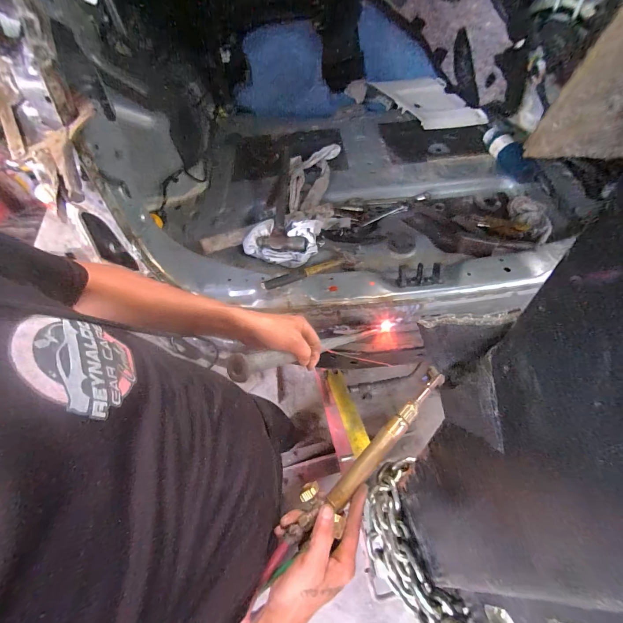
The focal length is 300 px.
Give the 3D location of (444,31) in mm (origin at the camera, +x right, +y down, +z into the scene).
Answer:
(526, -1108, 1182)

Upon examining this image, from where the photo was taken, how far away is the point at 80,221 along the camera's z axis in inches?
26.73

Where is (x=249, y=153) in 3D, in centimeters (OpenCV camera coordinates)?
(-22.4, -57.2, 108.0)

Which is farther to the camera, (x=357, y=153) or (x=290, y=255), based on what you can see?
(x=357, y=153)

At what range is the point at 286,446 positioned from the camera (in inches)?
48.08

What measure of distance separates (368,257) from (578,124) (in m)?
0.654

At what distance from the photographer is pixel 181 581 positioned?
21.5cm

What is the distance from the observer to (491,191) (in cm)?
94.9

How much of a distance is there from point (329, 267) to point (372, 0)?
1.167 metres

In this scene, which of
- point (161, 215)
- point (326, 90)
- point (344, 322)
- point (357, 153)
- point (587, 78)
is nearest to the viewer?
point (587, 78)

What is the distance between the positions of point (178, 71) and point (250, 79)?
272mm

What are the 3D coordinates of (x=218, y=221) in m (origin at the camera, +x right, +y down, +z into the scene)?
(-0.286, -0.276, 0.915)

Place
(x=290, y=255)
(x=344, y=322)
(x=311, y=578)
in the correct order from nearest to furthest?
(x=311, y=578) < (x=344, y=322) < (x=290, y=255)

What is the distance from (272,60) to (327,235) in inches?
37.27

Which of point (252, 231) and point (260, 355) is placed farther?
point (252, 231)

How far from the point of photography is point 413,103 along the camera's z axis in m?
1.137

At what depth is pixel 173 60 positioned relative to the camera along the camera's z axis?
3.646 ft

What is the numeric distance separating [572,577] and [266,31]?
1755 millimetres

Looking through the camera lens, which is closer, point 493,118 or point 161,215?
point 161,215

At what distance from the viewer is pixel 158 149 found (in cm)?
81.1

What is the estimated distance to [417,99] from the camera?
1.137 meters

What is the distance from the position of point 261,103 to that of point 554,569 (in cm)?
154.6

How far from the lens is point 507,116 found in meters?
1.063
